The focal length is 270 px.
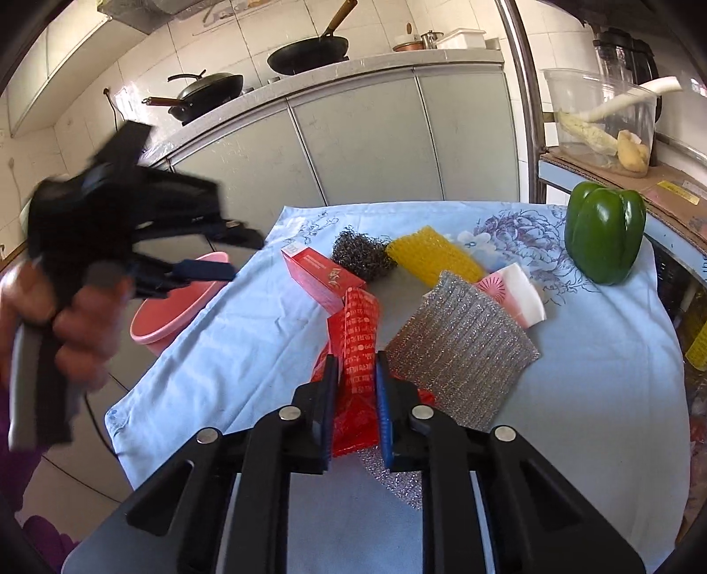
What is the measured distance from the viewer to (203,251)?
79.4 centimetres

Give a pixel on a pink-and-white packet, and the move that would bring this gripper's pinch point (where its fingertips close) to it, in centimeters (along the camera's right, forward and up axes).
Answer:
(517, 292), offset (11.4, 3.9, 3.6)

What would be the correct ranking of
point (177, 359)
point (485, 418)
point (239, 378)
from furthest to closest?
point (177, 359), point (239, 378), point (485, 418)

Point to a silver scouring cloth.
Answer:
[464, 349]

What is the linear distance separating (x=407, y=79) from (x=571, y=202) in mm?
716

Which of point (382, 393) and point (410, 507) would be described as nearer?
point (382, 393)

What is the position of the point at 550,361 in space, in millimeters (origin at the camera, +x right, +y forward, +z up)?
(134, 146, -48)

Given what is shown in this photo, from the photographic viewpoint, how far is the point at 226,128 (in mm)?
605

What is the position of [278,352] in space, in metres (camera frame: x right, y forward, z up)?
(-0.068, 0.234, -0.055)

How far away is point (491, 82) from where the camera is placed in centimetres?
65.0

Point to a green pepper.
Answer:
[606, 230]

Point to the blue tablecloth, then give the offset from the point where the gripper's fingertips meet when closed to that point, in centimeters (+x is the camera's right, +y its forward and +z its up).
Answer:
(248,349), offset (-10.5, 11.8, -2.0)

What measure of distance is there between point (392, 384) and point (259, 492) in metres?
0.060

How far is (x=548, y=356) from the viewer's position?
15.0 centimetres

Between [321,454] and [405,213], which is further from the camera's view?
[405,213]

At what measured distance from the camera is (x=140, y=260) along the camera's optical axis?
0.516 feet

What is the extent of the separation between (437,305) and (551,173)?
40.1 cm

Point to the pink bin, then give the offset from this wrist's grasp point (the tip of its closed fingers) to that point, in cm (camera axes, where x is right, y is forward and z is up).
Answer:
(177, 327), offset (-23.7, 17.6, -1.1)

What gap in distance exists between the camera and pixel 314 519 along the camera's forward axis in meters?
0.115

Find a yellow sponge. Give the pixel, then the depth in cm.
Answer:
(433,261), 23.1 cm

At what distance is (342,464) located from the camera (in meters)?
0.141

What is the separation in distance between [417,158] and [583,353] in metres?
0.804

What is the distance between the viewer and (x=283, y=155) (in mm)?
697
